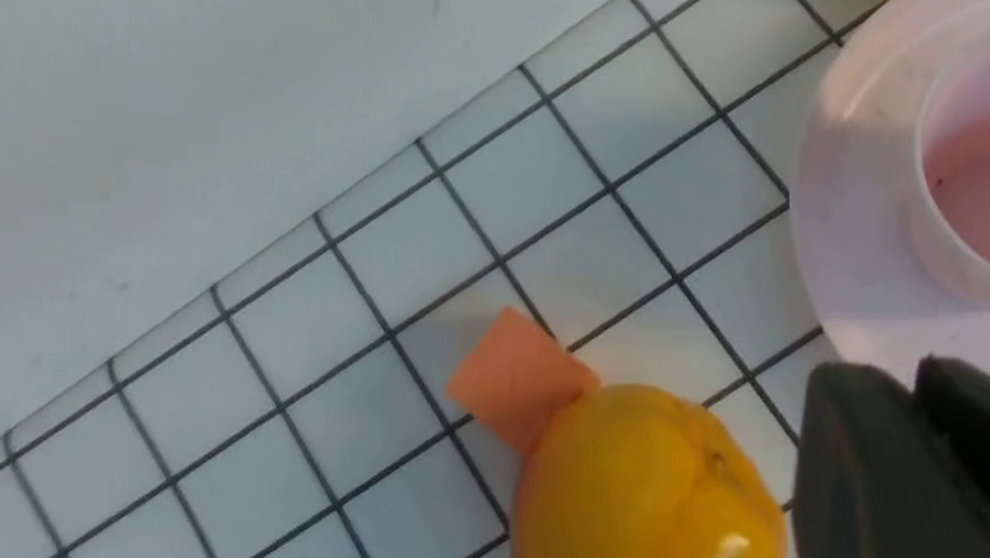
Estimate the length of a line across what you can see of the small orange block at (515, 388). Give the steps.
True size ~ 3.8 cm
Edges: (484, 425), (556, 341)
Size in pixels = sqrt((556 - 484)**2 + (425 - 341)**2) = 111 px
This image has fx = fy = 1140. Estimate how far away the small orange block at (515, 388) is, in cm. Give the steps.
Depth = focal length * true size / size in pixels = 1140 * 3.8 / 111 = 39.0 cm
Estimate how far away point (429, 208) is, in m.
0.43
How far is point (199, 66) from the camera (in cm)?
31.7
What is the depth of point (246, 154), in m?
0.37
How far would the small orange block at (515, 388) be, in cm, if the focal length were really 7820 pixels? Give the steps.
Depth = focal length * true size / size in pixels = 7820 * 3.8 / 111 = 267.7 cm
